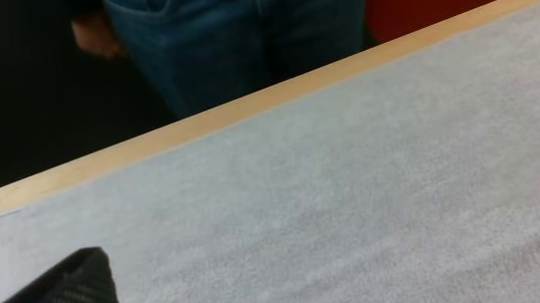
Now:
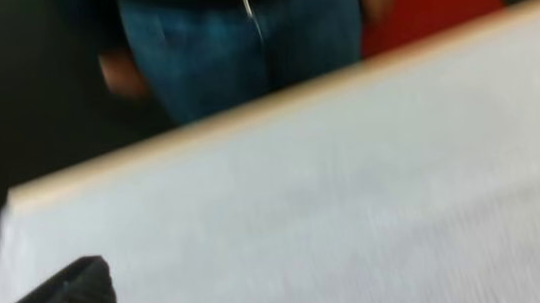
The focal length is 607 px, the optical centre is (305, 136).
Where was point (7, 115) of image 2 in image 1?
out of view
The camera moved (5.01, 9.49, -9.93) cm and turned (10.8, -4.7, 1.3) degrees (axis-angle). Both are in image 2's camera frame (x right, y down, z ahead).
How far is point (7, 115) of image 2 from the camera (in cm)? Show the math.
Same point in image 1: out of view, so can't triangulate
Estimated depth ≈ 144.0 cm
